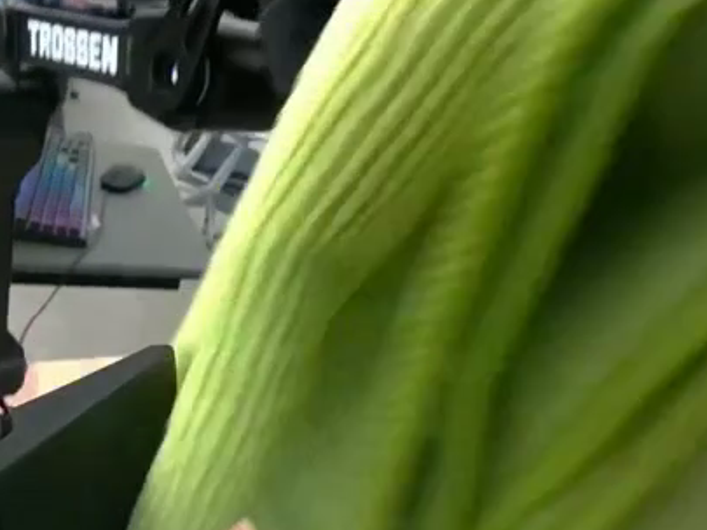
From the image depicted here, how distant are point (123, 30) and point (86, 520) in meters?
0.279

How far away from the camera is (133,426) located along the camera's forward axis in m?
0.087

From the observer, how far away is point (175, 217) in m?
1.094

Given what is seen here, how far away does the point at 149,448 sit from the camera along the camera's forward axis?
0.308 feet

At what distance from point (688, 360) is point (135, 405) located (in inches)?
3.03

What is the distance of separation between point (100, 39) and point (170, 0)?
0.070 m

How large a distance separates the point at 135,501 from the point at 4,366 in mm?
531

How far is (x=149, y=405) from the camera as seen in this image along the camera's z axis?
0.092 m

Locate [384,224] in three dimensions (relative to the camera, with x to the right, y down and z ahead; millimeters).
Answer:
(4, -5, 67)

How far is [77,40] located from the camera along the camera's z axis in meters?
0.314

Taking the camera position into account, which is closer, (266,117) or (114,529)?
(114,529)

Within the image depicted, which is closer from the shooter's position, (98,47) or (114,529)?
(114,529)

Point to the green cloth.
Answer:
[540,267]

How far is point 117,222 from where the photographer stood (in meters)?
0.994

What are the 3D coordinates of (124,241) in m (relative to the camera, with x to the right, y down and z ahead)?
(-0.390, -0.040, 0.949)

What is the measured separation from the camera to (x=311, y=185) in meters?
0.066

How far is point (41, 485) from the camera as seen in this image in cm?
6.6
